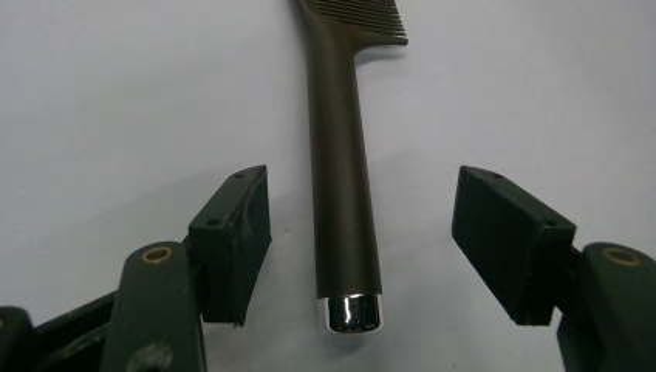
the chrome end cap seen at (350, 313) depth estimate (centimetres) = 9.4
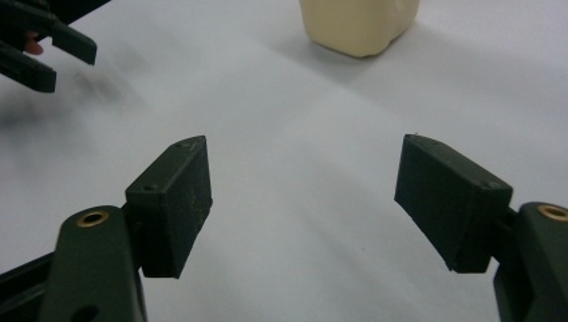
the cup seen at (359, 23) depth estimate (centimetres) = 22.3
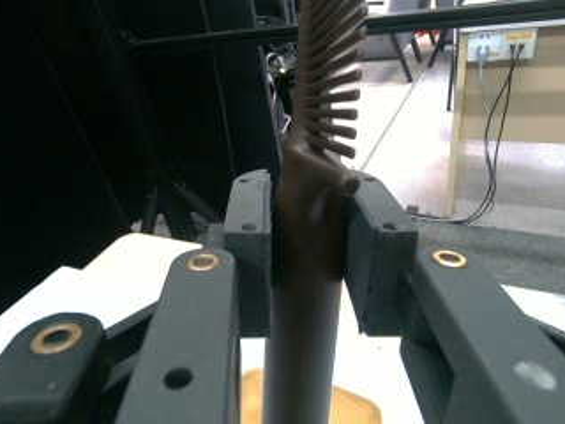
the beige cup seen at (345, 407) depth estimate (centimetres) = 17.7
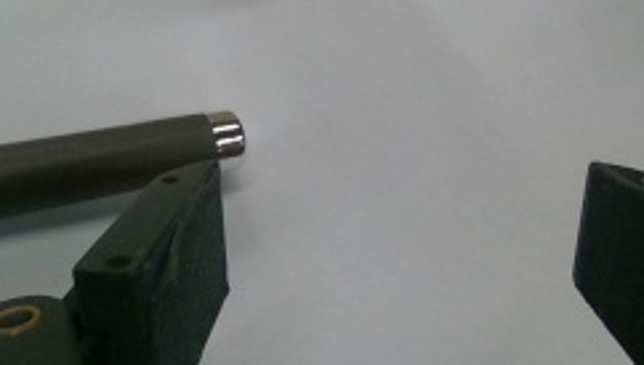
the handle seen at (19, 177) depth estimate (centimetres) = 15.1
